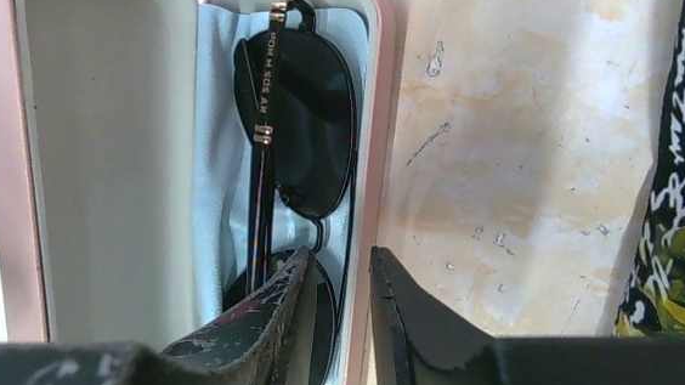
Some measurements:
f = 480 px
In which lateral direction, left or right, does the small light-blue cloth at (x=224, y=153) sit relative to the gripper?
left
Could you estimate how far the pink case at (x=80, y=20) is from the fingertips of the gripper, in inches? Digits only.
3.8
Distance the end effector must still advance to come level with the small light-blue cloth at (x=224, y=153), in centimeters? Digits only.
3.2
